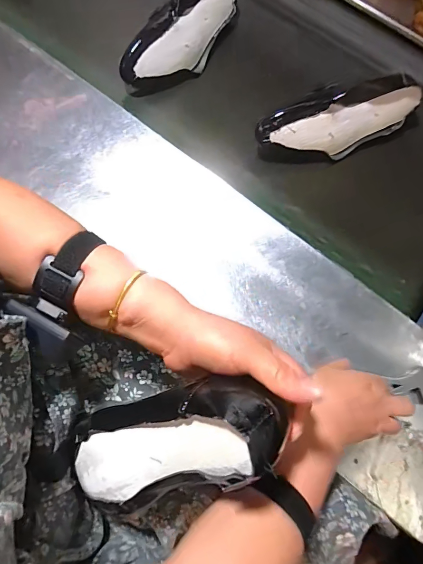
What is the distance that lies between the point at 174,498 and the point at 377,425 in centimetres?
23.7

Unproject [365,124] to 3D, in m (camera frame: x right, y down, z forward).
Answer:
(0.249, -0.255, 0.562)

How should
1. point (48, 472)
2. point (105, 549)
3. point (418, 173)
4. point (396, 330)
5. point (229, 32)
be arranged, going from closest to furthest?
point (48, 472), point (105, 549), point (396, 330), point (229, 32), point (418, 173)

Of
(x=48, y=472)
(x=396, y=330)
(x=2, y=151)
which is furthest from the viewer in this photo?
(x=2, y=151)

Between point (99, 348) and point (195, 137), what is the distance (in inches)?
17.86

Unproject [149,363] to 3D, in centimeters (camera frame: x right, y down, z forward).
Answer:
(-7.2, 9.3, 40.4)

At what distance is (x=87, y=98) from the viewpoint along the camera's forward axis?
54.5 cm

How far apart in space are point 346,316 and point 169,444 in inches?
12.34

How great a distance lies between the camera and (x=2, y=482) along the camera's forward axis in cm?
23.5

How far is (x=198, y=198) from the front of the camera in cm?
51.2

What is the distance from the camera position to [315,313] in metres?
0.49

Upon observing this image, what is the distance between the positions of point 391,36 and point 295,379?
29.78 inches

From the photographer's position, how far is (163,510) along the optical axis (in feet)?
1.27

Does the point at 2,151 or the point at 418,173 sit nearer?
the point at 2,151

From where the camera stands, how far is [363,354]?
470 mm

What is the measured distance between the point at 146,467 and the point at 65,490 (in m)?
0.11

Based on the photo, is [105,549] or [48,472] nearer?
[48,472]

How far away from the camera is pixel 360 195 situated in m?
0.78

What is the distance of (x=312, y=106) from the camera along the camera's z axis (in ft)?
1.70

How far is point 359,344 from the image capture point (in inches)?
18.68

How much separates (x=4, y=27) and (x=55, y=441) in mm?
652

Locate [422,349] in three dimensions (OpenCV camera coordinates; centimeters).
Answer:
(28.1, 8.9, 47.2)

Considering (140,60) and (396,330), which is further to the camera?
(140,60)
